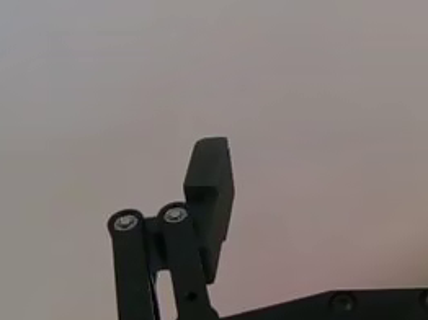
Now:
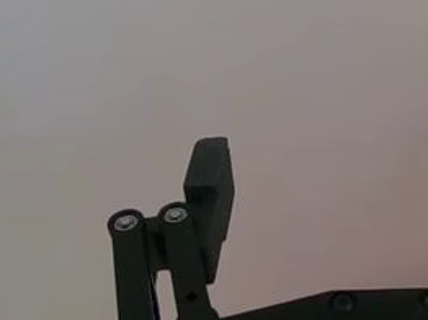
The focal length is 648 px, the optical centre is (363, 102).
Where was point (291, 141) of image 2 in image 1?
[228, 145]
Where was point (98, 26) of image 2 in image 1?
[13, 26]
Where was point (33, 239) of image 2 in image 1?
out of view
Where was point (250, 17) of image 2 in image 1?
[181, 15]
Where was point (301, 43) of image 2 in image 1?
[237, 42]
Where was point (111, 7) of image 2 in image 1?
[27, 5]
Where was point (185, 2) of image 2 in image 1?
out of view
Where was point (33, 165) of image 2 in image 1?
out of view
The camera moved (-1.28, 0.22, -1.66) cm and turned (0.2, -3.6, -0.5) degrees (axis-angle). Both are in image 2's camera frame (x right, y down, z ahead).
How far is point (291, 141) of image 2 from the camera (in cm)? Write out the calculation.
In image 1: (228, 145)
Lens distortion: small
Without the rotation = (228, 145) rotated by (-0.2, 3.6, 0.5) degrees = (270, 146)
Shift in x = 270 - 291 = -21 px
Pixels from centre = 270 - 363 = -93 px
Depth = (focal length * move right - pixels from centre * move ahead) / shift = (648 * (-1.28) - (-93) * (-1.66)) / (-21) = (-829.44 - 154.38) / (-21) = -983.82 / (-21) = 46.8 cm
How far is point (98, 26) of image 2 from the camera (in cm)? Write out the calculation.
In image 1: (13, 26)
Lens distortion: too large to triangulate
Depth ~ 37.7 cm
